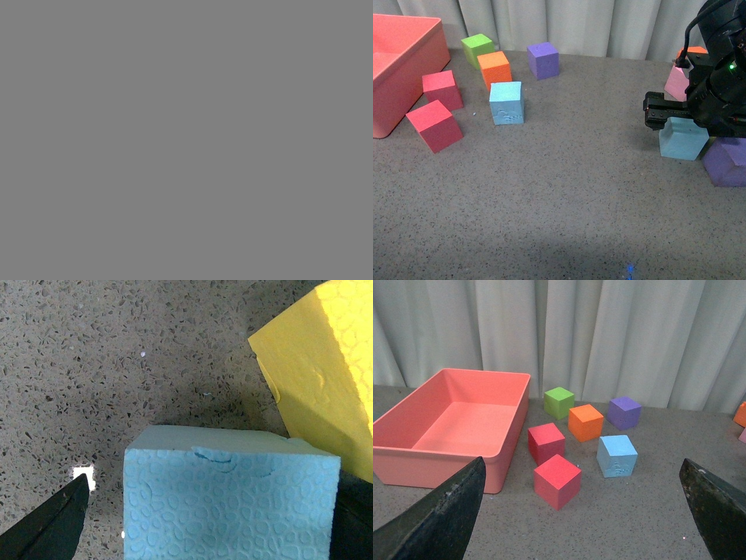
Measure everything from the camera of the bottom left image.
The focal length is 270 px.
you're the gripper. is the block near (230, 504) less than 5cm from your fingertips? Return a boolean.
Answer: true
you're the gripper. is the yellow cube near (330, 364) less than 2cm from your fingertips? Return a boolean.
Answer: false
